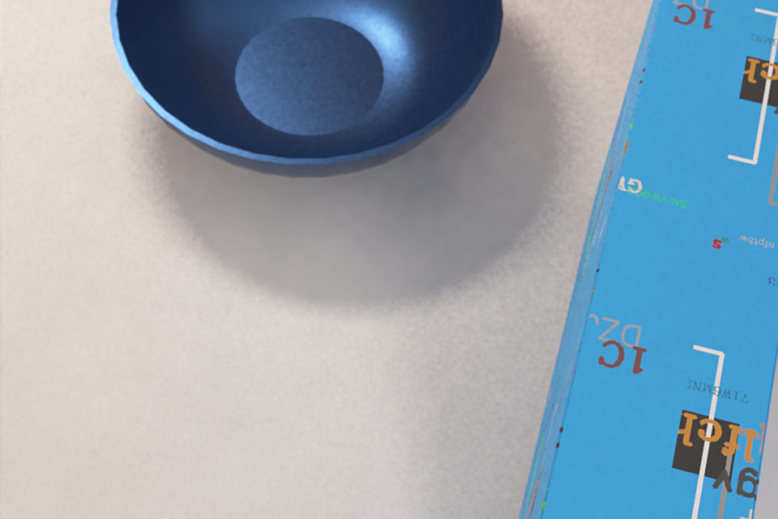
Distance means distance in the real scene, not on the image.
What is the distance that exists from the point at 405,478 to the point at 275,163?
14.8 centimetres

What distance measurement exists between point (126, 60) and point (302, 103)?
0.320 feet

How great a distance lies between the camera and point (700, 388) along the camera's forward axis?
0.403 m

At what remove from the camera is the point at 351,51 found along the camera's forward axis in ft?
2.305

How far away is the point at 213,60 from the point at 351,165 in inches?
4.95

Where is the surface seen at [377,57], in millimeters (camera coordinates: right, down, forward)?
(-6, -103, 701)

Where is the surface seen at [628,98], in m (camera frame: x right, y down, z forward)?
(0.093, -0.063, 0.537)

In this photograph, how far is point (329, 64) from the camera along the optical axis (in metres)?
0.698

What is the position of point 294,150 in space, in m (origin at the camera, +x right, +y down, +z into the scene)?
(-0.046, -0.053, 0.668)

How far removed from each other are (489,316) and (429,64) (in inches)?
5.44

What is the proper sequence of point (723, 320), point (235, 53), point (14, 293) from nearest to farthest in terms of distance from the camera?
point (723, 320), point (14, 293), point (235, 53)

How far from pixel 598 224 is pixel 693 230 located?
0.281ft

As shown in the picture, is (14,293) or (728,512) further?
(14,293)

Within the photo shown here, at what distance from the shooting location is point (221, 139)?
65.7cm

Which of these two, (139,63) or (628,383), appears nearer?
(628,383)

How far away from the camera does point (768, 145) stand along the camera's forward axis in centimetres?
44.8

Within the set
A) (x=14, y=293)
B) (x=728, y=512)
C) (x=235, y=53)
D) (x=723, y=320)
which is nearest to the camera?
(x=728, y=512)

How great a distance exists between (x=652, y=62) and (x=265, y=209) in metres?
0.248

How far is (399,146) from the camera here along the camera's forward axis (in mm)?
607

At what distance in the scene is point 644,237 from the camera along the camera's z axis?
429 mm

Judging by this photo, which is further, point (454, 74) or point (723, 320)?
point (454, 74)

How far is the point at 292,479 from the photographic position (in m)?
0.590

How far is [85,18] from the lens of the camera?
2.341ft
